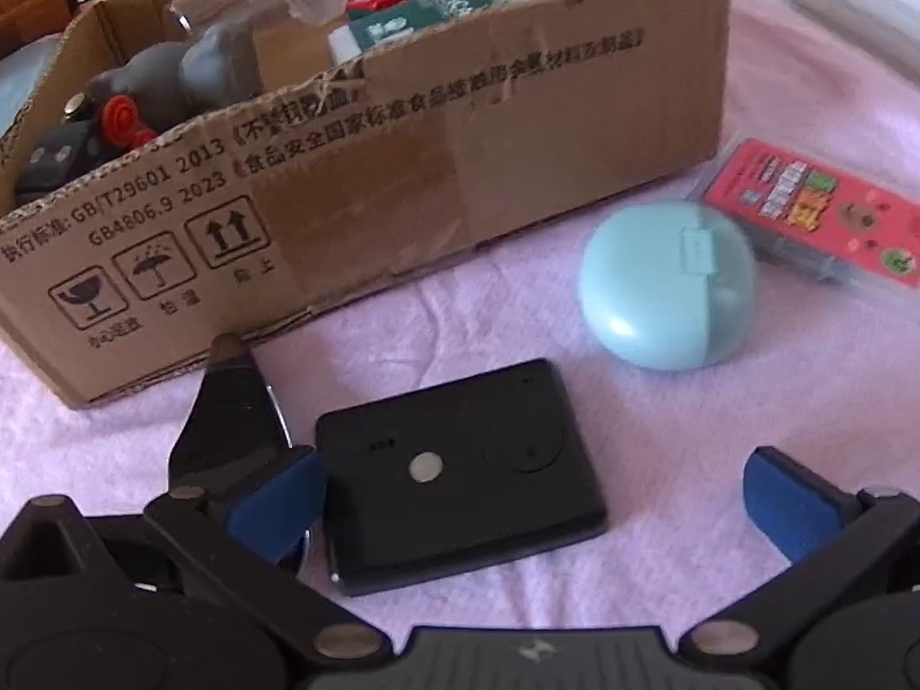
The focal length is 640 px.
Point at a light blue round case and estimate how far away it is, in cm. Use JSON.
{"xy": [669, 271], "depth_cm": 16.9}
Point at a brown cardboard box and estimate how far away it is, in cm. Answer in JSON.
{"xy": [264, 214], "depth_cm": 16.1}
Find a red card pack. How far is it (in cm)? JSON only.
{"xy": [831, 222], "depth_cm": 19.2}
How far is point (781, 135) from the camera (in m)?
0.239
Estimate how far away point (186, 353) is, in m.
0.179
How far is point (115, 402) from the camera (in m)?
0.177
